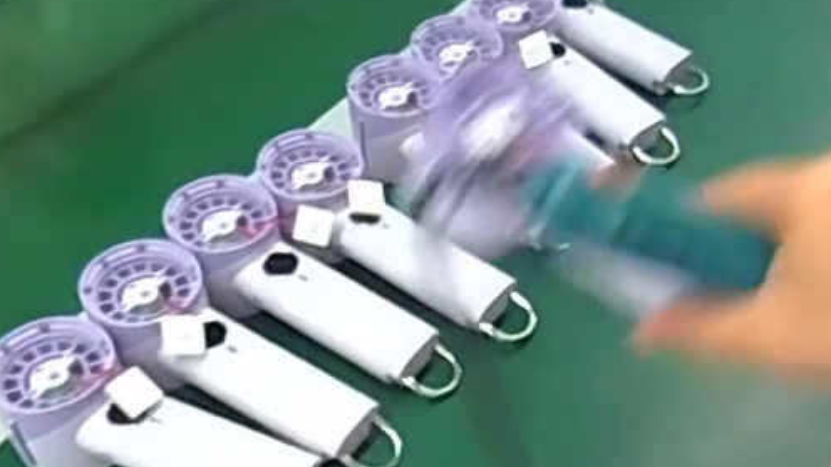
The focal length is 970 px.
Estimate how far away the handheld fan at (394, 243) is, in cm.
57.8
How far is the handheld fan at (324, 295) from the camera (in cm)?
55.5
